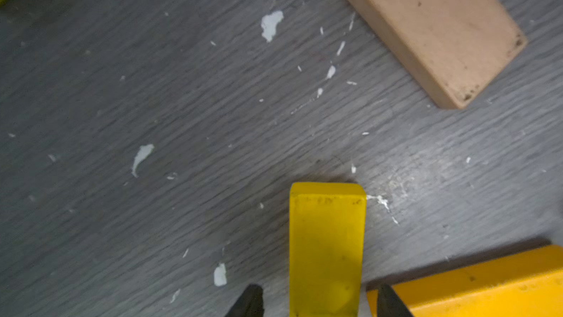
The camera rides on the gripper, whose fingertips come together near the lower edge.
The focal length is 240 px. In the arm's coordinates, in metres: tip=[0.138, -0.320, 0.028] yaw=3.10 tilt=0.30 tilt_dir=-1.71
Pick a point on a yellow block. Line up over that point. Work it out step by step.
Yellow block: pixel (326, 256)
Spot straight below the gripper: (313, 297)
Offset right in the image ≈ 0.004 m
Offset up in the image ≈ 0.017 m
Image right, in the arm's axes = (cos(yaw), sin(yaw)) = (cos(3.10), sin(3.10)) = (-0.999, 0.042)
Image up, in the arm's axes = (-sin(yaw), cos(yaw)) = (-0.042, -0.999)
Move = offset right × image right + offset up × image up = 0.004 × (-0.999, 0.042) + 0.017 × (-0.042, -0.999) = (-0.005, -0.017) m
Goal = tip + move = (0.138, -0.320) + (-0.005, -0.017) = (0.133, -0.337) m
Distance to move = √((-0.005)² + (-0.017)²) = 0.018 m
Lined up before moving (within 0.02 m)? 0.018 < 0.02, so yes
